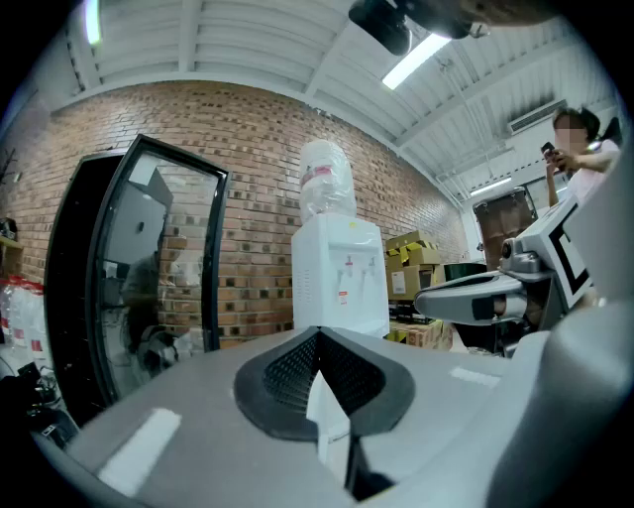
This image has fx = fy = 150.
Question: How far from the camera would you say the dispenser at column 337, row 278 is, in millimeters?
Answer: Approximately 483 millimeters

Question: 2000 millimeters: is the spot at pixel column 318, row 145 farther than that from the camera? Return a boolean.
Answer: False

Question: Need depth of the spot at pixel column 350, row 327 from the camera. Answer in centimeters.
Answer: Approximately 46 centimeters

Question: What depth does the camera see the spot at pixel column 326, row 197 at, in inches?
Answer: Approximately 22 inches

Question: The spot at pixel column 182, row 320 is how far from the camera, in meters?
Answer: Approximately 0.34 meters

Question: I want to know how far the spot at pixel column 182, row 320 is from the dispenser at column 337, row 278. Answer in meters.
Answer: Approximately 0.51 meters

